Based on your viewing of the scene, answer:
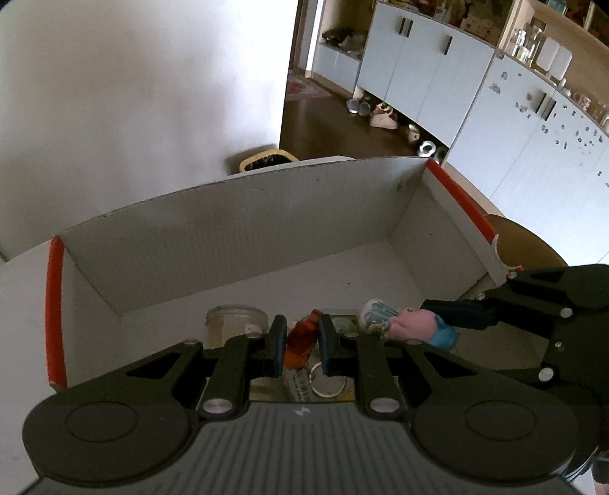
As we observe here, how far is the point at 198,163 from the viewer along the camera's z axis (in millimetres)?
967

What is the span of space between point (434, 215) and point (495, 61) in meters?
1.60

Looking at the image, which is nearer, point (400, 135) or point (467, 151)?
point (467, 151)

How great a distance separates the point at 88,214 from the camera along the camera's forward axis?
81.2cm

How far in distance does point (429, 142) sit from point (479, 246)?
5.952 feet

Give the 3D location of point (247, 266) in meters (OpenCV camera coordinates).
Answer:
(-0.041, 0.010, 0.216)

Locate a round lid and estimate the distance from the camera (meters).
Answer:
(329, 383), 0.180 meters

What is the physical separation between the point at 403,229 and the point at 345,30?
102.65 inches

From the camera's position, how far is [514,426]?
3.9 centimetres

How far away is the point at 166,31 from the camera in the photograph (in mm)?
531

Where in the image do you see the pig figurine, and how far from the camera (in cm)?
(415, 326), 15.4 cm

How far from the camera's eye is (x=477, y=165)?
1442 millimetres

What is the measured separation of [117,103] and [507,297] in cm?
92.5

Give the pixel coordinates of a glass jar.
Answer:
[236,320]

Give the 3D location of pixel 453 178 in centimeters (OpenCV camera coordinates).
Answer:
(99.6, -49.4, 164.2)

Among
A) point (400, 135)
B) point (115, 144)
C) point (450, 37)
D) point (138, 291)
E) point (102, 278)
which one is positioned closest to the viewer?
point (102, 278)

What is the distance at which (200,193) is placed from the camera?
0.14 meters

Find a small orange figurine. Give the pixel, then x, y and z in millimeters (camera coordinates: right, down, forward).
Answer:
[303,341], at (1, 43, 136)

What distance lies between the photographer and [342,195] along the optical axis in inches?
7.73

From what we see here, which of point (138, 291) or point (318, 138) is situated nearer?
point (138, 291)

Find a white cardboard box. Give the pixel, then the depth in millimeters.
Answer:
[236,229], 178 millimeters

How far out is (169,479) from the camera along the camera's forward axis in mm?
34
